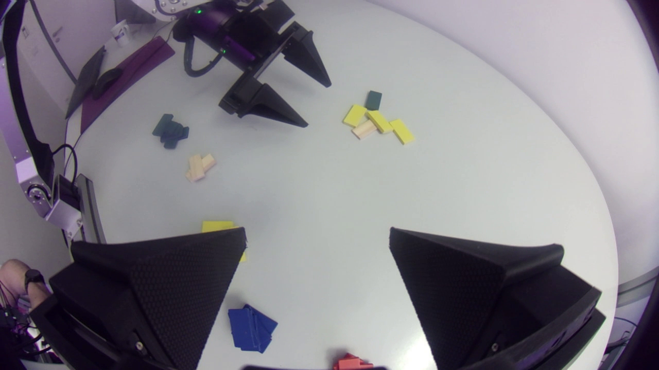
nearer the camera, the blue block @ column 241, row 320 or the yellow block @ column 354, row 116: The blue block
